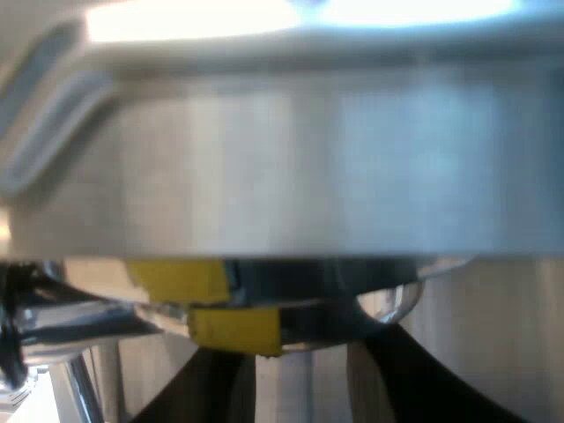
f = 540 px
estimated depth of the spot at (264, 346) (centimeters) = 8.2
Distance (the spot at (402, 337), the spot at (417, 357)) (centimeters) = 0.7
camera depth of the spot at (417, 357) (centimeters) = 8.3
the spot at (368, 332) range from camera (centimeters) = 9.0
